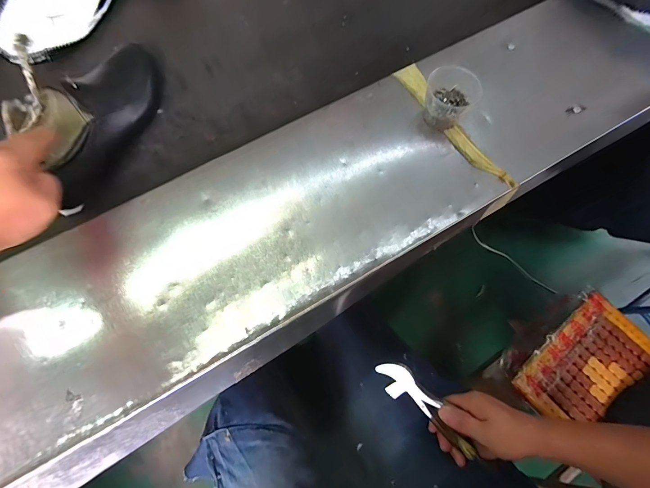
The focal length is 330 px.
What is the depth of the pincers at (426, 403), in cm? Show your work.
Endpoints: (382, 364), (475, 460)
Real size ≈ 18.0 cm
Apparent size = √((475 − 382)² + (460 − 364)²) = 134 px
Distance from the camera = focal length × real size ÷ apparent size = 330 × 18.0 ÷ 134 = 44.3 cm
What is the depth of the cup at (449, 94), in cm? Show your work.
Endpoints: (442, 66), (442, 131)
Real size ≈ 8.5 cm
Apparent size = 131 − 66 = 65 px
Distance from the camera = focal length × real size ÷ apparent size = 330 × 8.5 ÷ 65 = 43.2 cm
